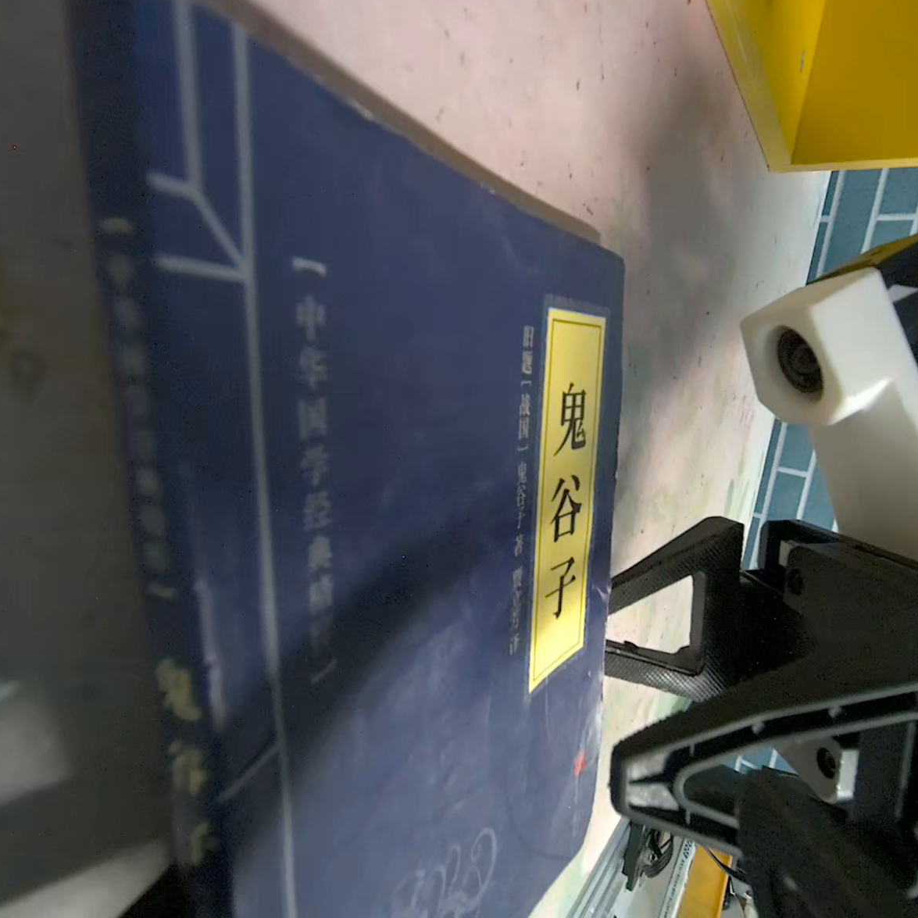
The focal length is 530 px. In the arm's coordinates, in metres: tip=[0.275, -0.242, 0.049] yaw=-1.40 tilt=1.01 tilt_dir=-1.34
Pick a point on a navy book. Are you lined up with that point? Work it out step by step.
Navy book: pixel (369, 333)
Spot straight below the gripper: (453, 744)
Offset right in the picture ~ -0.004 m
Offset up in the picture ~ 0.073 m
Picture right, in the arm's axes = (cos(yaw), sin(yaw)) = (cos(-1.40), sin(-1.40)) = (0.170, -0.985)
Picture up, in the arm's axes = (-sin(yaw), cos(yaw)) = (0.985, 0.170)
Move = offset right * picture right + offset up * picture up = -0.004 * (0.170, -0.985) + 0.073 * (0.985, 0.170) = (0.071, 0.016) m
Goal = tip + move = (0.275, -0.242) + (0.071, 0.016) = (0.346, -0.226) m
Distance to move = sqrt(0.071**2 + 0.016**2) = 0.073 m
Lined up (within 0.02 m)? 0.073 >= 0.02, so no
